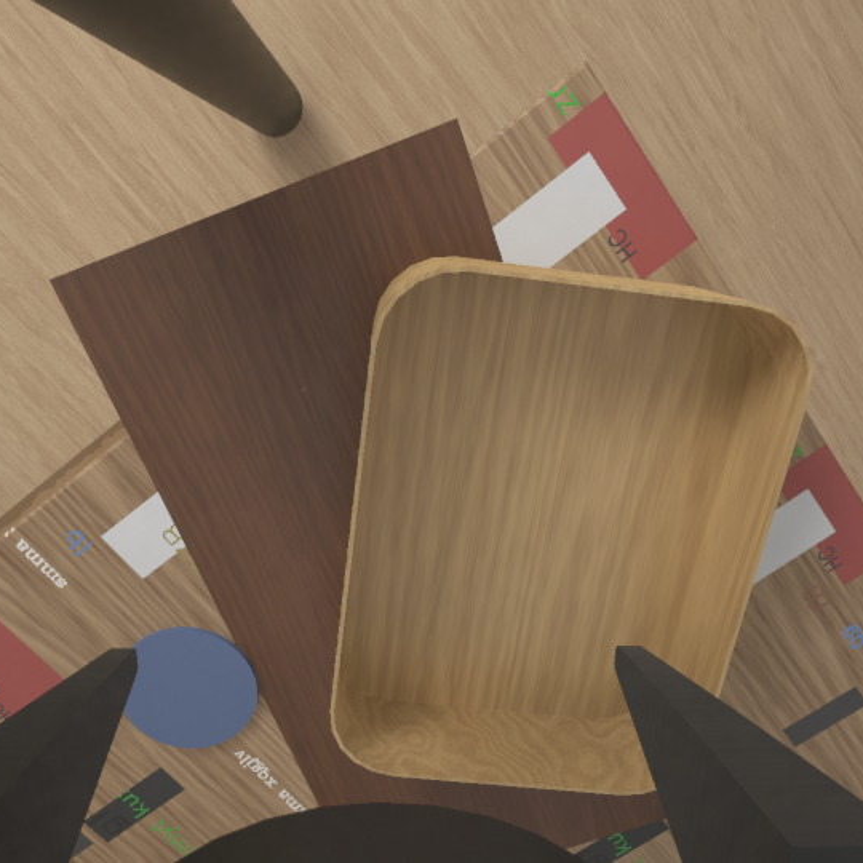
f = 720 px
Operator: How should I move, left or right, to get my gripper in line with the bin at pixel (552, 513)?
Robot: Right
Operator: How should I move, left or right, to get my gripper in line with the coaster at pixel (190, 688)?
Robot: Left
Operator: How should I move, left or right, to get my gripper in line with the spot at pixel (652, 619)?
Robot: Right
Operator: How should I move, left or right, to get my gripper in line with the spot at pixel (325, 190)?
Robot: Left
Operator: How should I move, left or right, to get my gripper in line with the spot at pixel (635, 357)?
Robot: Right
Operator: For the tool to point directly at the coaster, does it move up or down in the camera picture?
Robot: Down
